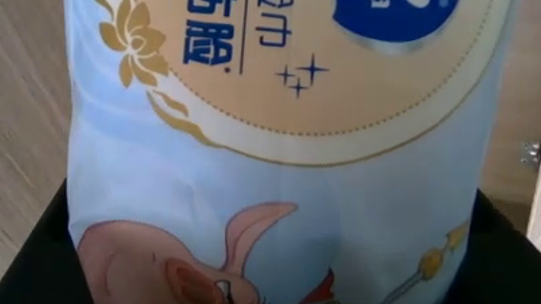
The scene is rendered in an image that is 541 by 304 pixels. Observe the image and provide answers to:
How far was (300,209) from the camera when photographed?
0.233 ft

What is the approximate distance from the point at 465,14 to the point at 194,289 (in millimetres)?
61

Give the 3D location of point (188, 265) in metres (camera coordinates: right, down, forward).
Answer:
(-0.014, 0.019, 0.072)

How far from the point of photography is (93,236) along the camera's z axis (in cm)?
7.3

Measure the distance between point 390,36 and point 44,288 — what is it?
0.069 metres

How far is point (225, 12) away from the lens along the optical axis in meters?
0.063

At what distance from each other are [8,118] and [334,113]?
0.216 metres

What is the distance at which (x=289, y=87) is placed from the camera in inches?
2.61

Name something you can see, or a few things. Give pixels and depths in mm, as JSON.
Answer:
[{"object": "pack", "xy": [295, 117], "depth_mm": 67}]

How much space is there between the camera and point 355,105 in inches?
2.69

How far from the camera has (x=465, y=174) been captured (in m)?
0.076

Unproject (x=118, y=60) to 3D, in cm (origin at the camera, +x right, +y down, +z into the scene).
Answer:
(-2.3, -1.4, 6.4)

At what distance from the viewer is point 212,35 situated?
63 mm

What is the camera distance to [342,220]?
73 millimetres

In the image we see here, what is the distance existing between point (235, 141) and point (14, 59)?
0.206 m
